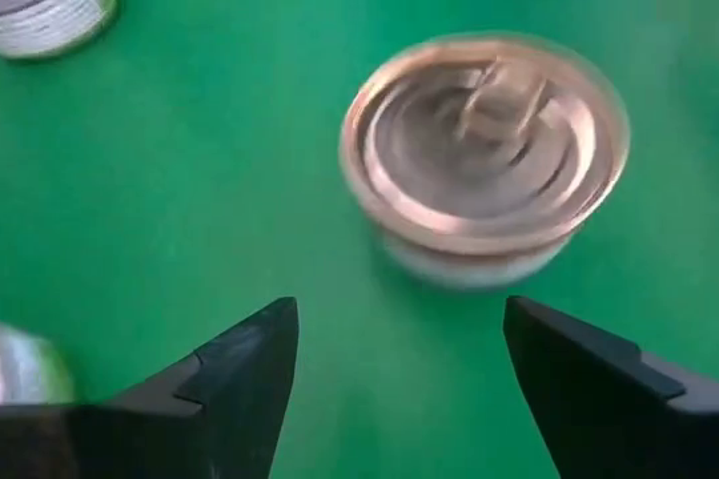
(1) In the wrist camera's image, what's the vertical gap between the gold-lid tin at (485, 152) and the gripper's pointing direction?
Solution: 3.6 centimeters up
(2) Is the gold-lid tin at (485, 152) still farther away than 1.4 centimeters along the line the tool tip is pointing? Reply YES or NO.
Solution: YES
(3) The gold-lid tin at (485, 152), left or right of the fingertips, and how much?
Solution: 2.4 centimeters to the right
